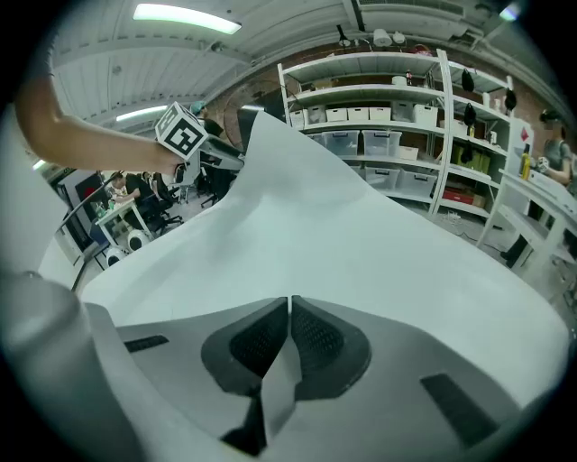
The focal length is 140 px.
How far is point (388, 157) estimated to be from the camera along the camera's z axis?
1.289 meters

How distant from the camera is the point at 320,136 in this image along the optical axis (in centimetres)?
152.3

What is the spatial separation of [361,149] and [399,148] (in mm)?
463

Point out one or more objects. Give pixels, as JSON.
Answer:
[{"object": "tablecloth", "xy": [315, 217]}]

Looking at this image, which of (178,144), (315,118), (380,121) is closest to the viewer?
(178,144)

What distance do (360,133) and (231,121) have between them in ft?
10.067

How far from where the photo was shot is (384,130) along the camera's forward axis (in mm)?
1182

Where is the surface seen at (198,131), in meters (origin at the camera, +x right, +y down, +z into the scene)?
(-0.163, -0.184, 0.189)

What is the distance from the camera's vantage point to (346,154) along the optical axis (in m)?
1.475

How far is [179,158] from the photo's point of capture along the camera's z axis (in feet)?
0.706

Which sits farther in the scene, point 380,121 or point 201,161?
point 380,121

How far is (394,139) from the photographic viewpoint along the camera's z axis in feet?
3.517

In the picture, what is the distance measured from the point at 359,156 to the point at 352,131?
1.061 feet

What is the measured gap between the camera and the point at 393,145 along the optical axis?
3.787 feet

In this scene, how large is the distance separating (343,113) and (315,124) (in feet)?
1.212

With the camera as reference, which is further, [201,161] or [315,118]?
[315,118]

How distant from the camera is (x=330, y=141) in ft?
4.620

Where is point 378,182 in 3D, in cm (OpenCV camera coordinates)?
(117.8, -65.0, 154.8)
